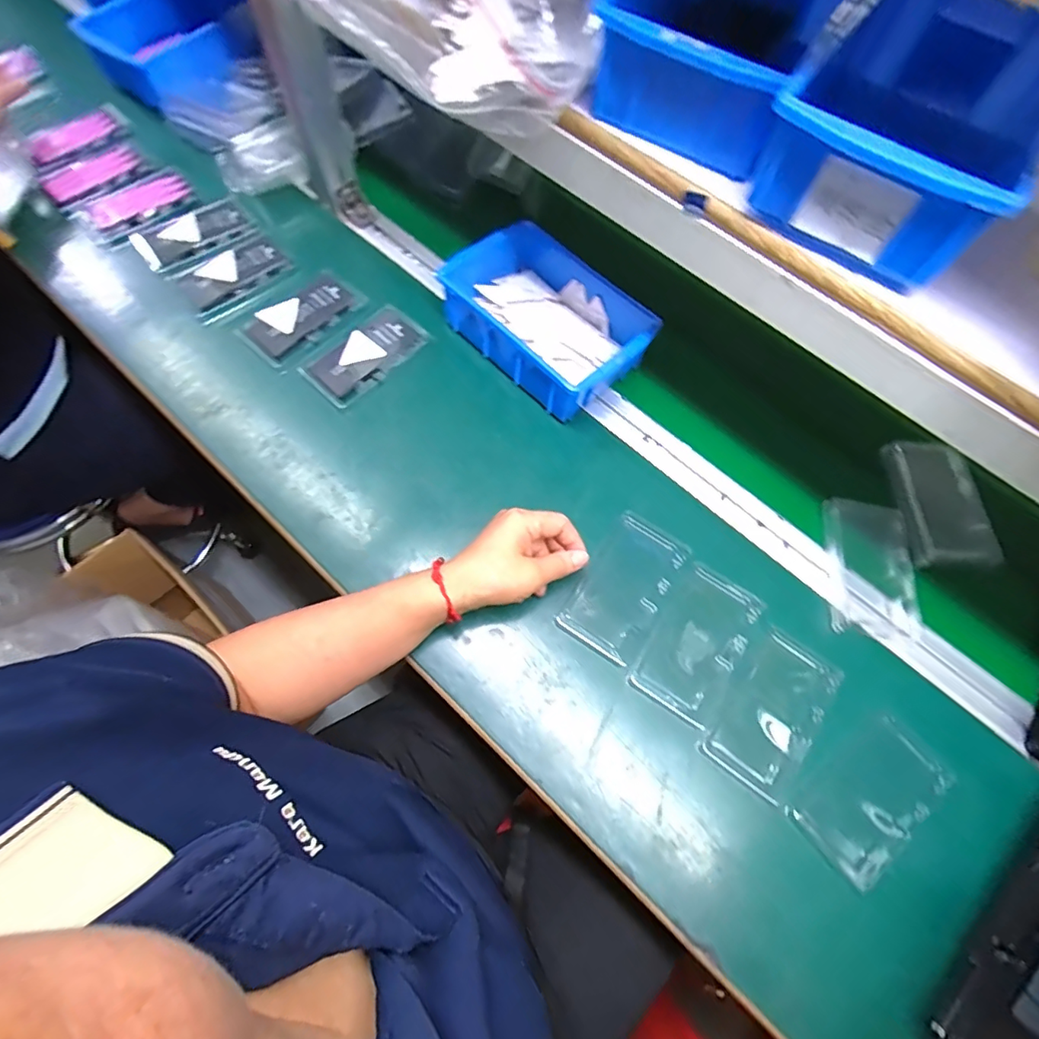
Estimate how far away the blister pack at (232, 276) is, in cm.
58.7
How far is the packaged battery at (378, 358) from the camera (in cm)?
55.9
